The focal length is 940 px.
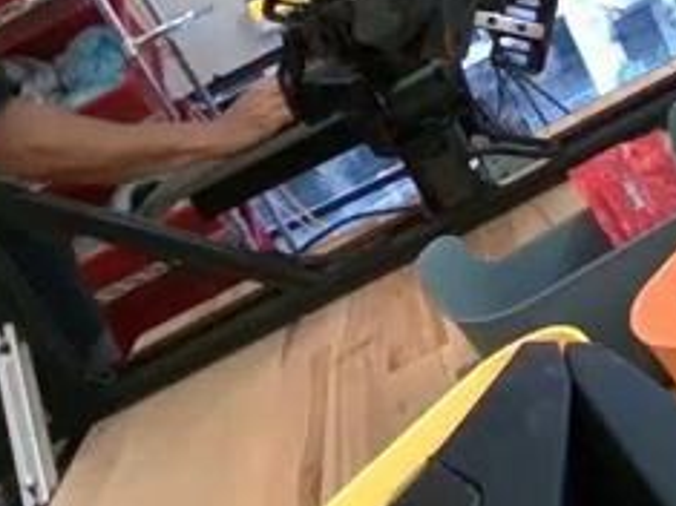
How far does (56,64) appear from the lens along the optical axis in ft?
8.244

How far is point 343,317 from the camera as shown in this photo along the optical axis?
2.405ft

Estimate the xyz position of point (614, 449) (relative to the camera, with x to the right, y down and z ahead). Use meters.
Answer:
(0.023, 0.017, 0.077)

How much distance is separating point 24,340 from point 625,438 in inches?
30.14

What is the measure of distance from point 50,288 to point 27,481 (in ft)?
0.554

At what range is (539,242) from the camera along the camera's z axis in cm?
49.9

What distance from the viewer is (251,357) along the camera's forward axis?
76.1 cm

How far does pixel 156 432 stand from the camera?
0.722 metres

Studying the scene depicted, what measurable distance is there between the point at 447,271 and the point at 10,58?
2.218 m

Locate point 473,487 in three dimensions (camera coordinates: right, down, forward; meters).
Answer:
(0.010, 0.017, 0.069)

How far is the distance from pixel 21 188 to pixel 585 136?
0.448 m

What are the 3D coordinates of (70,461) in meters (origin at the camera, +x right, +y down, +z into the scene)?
(-0.203, 0.161, 0.774)

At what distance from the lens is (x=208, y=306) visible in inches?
34.49

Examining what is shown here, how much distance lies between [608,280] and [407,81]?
365 mm

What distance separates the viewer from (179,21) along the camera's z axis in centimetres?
255.9

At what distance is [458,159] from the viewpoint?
750 mm

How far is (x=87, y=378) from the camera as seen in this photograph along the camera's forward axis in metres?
0.808

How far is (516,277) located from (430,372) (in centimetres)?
10.5
